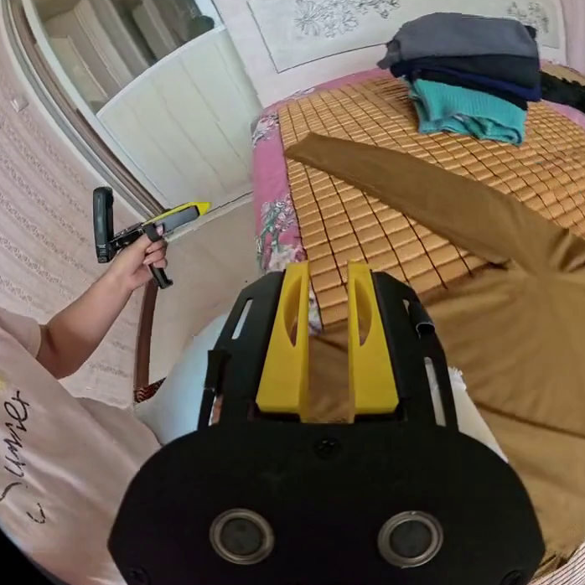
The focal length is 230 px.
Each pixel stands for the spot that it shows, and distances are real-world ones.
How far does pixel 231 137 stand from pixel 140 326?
1.027 m

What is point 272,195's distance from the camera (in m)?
0.420

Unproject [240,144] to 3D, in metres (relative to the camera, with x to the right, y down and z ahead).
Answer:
(-0.268, -0.687, 0.971)

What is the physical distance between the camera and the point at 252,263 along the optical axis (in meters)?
1.113

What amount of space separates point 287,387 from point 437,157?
429mm

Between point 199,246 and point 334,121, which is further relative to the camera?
point 199,246

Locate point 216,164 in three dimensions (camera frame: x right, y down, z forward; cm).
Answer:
(-40.0, -62.0, 104.3)

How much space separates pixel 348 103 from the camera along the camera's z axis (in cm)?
49.8

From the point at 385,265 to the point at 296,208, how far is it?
0.602 feet

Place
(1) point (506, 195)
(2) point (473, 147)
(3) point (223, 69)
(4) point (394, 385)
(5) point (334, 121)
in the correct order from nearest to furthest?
(4) point (394, 385) < (1) point (506, 195) < (2) point (473, 147) < (5) point (334, 121) < (3) point (223, 69)

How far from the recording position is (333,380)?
23.3 cm

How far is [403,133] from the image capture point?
36.4 centimetres

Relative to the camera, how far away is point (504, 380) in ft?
0.543

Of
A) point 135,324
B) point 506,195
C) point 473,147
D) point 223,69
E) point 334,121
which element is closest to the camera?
point 506,195

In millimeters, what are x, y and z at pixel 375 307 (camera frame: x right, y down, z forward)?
(31, 6, 85)

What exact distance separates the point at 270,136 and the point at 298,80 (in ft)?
1.105

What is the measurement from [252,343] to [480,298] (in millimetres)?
253

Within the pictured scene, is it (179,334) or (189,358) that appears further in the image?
(179,334)

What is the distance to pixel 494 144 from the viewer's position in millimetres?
269

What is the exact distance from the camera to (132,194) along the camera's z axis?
1.133m

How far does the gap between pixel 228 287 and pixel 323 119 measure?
820 mm

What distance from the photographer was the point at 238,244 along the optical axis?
3.921 feet

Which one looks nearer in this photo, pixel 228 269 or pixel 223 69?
pixel 223 69
